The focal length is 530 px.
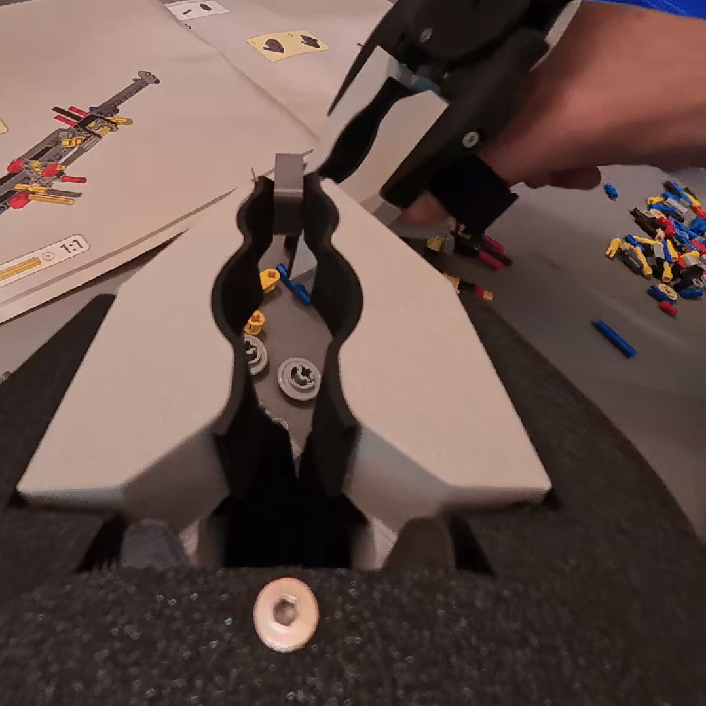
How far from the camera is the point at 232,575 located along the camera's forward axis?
57 millimetres

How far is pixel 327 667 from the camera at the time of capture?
53 millimetres

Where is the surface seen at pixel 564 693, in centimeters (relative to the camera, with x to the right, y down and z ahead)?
(1.7, 2.7, 5.4)

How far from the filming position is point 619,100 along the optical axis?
0.184 m

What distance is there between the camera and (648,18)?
0.592 ft

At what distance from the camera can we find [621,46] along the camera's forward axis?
0.179 meters

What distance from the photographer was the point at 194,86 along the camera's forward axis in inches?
10.94

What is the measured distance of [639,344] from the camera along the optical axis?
32.5 centimetres

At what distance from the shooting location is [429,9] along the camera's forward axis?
0.605ft

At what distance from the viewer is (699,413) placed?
313 millimetres
